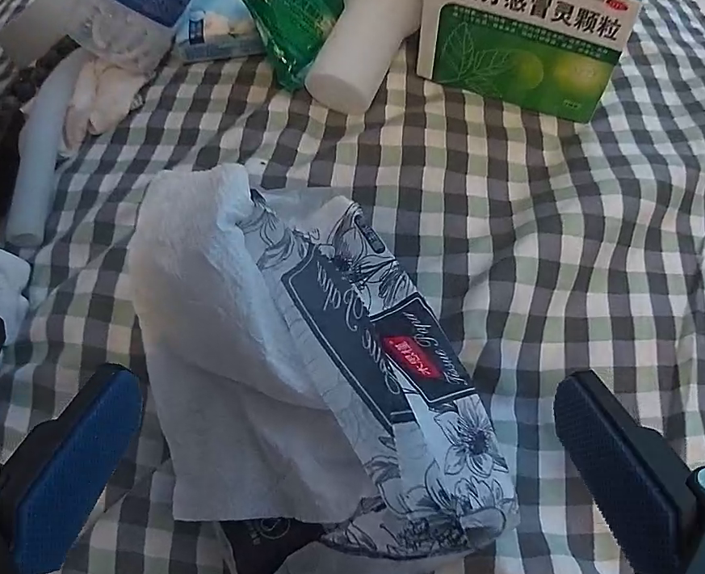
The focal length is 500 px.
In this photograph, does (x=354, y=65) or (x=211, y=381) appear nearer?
(x=211, y=381)

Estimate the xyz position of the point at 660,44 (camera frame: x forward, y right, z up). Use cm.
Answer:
(22.5, 18.2, 13.6)

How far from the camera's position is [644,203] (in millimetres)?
179

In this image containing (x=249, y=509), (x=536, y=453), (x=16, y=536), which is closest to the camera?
(x=16, y=536)

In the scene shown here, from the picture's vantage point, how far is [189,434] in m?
0.138

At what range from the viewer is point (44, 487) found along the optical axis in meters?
0.065

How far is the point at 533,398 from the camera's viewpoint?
0.538 ft

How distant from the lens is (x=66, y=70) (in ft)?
0.712

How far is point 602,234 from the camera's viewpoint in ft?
0.576

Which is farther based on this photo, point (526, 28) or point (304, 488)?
point (526, 28)

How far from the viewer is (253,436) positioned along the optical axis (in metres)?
0.131

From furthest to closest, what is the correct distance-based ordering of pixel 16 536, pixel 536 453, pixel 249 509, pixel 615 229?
pixel 615 229, pixel 536 453, pixel 249 509, pixel 16 536

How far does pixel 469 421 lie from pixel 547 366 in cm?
5.9

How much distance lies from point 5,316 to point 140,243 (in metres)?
0.083

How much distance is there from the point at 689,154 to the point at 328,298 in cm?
18.7

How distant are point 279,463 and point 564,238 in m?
0.126

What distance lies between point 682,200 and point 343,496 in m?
0.185

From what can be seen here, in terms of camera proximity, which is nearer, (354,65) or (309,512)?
(309,512)

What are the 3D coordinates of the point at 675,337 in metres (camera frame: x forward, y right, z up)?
(0.164, 0.124, -0.023)

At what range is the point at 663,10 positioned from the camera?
0.241 metres

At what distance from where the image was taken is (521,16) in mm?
175

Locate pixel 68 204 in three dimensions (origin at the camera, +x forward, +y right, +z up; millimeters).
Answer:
(202, -132, 35)

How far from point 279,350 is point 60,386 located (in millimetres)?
104
